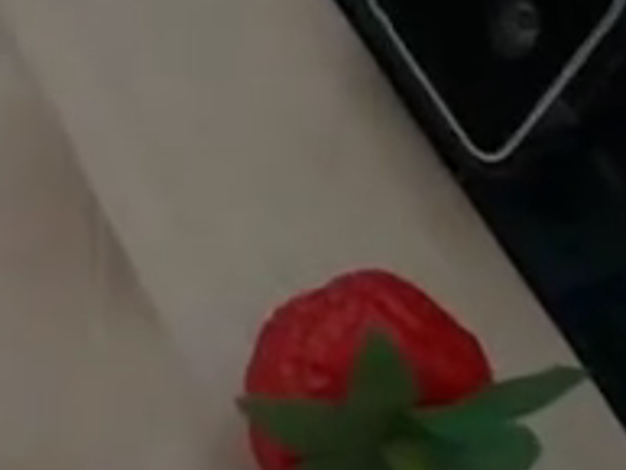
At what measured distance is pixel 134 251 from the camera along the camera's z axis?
0.513 feet

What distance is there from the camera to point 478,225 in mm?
173

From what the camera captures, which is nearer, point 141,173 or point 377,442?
point 377,442

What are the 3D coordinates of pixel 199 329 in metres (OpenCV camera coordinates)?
(-0.016, 0.014, 0.151)

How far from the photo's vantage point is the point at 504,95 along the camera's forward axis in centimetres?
16.0

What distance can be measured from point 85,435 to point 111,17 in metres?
0.076

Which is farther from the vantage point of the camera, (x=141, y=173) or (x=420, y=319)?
(x=141, y=173)

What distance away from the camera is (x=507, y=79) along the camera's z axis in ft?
0.519

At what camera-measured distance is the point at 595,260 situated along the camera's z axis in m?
0.168

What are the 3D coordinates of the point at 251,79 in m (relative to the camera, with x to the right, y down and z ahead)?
(-0.010, -0.026, 0.180)

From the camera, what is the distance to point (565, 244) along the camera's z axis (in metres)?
0.169

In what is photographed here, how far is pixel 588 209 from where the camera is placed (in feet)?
0.546

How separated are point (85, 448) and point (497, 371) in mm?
62

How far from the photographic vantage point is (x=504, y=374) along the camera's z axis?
158 mm

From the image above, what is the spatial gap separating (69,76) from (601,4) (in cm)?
8.2

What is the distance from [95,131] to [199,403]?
4.9cm

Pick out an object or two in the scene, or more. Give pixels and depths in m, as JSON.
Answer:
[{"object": "strawberry", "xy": [361, 371], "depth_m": 0.121}]
